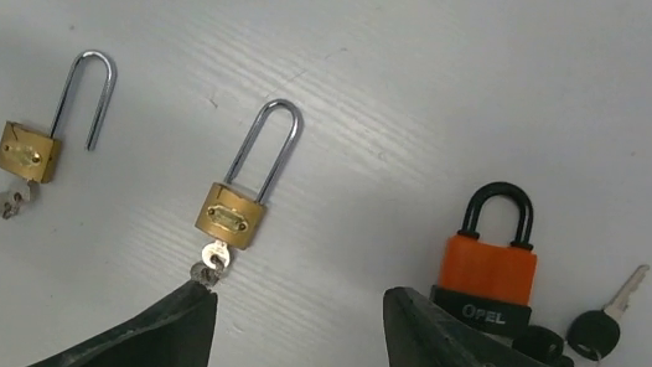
Please report the left/right offset of the black-headed key at x=596, y=324 from the gripper. Use inches. Number only. Count right as positive.
Answer:
5.8
Along the tool's pointing axis, how far past the tip is the black-headed key at x=596, y=324 (inches)? Number only.
Answer:
1.5
